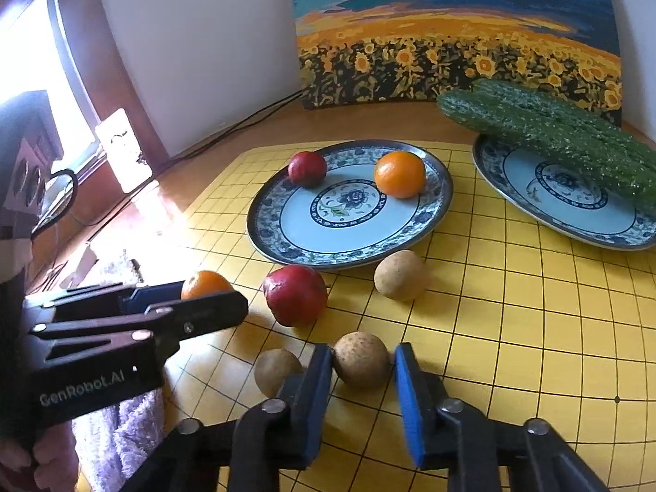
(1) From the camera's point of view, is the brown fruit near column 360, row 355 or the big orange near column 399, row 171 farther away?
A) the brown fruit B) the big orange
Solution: B
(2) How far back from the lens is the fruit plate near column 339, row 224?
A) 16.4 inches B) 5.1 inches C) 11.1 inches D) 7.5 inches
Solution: D
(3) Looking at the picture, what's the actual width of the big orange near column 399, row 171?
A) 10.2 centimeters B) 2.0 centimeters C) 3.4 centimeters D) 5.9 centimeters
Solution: C
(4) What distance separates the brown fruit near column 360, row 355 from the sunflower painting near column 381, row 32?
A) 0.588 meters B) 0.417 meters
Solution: B
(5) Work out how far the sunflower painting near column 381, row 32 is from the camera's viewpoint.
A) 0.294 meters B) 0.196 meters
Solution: A
